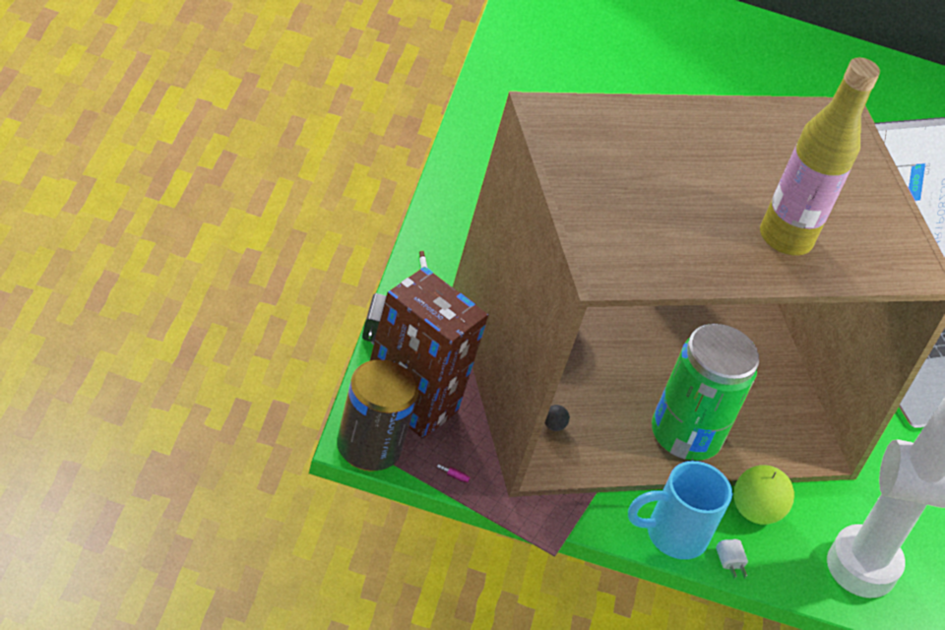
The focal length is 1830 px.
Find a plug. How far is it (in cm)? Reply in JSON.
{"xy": [456, 473], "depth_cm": 203.3}
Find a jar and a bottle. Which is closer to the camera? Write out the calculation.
Jar: pixel (705, 392), depth ≈ 203.0 cm
Bottle: pixel (819, 165), depth ≈ 183.5 cm
Depths: 183.5 < 203.0
Answer: bottle
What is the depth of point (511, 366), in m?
2.020
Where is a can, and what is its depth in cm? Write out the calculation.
Position in the image: (377, 414)
Edge pixels: (364, 468), (390, 361)
Apparent span = √((390 − 364)² + (468 − 361)²) = 110 px
True span ≈ 12.4 cm
Distance from the camera = focal length × true span / apparent span = 1830 × 12.4 / 110 = 206.3 cm
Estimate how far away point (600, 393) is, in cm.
216.2
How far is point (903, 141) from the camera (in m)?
2.332
